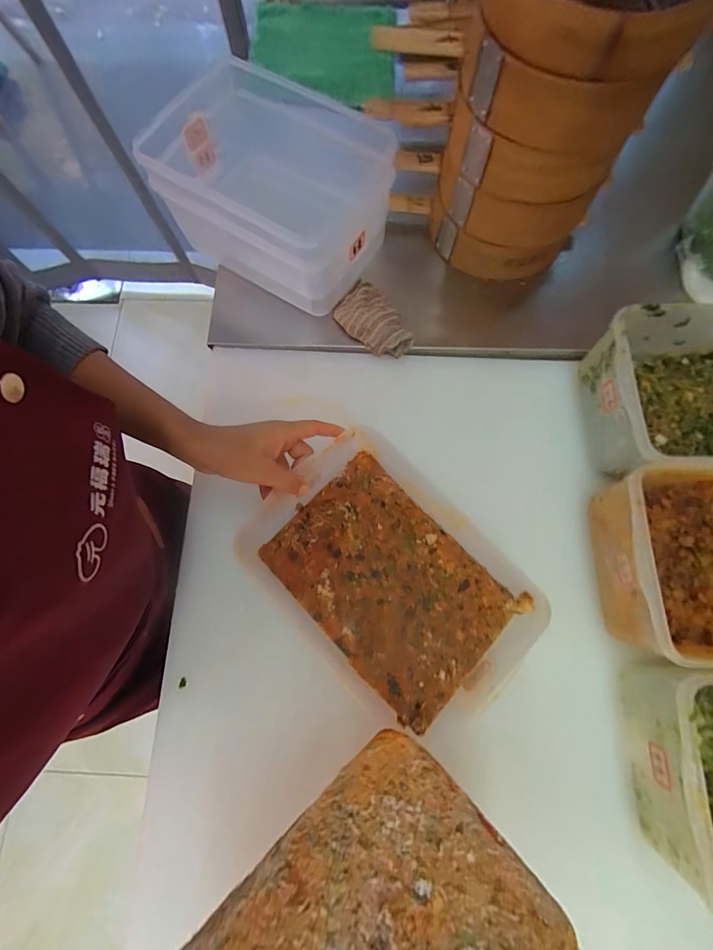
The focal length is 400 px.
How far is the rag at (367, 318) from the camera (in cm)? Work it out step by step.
Opposite edges: (346, 294), (405, 353)
Physical size ≈ 11.2 cm
Size in the image = √((405 - 346)² + (353 - 294)²) = 83 px
Distance from the camera = focal length · physical size / size in the image = 400 · 11.2 / 83 = 54.0 cm
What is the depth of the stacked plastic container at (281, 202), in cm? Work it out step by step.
Opposite edges: (154, 118), (382, 244)
Physical size ≈ 34.1 cm
Size in the image = √((382 - 154)² + (244 - 118)²) = 260 px
Distance from the camera = focal length · physical size / size in the image = 400 · 34.1 / 260 = 52.5 cm
